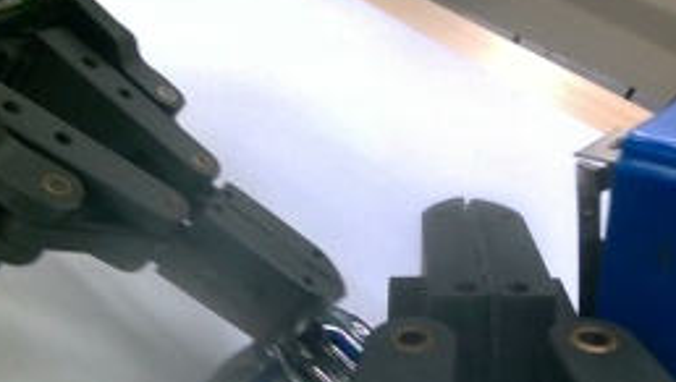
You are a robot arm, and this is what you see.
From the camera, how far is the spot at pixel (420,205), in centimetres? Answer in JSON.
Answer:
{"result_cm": 24.4}
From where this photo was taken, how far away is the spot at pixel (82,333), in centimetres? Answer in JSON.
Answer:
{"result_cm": 18.4}
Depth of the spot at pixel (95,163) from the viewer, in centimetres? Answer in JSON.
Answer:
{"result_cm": 11.8}
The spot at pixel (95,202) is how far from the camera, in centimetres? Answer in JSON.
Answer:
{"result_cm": 11.9}
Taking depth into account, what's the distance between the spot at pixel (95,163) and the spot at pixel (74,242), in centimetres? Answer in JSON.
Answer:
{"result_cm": 1.6}
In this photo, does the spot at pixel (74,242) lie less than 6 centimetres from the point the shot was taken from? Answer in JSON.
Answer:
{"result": false}
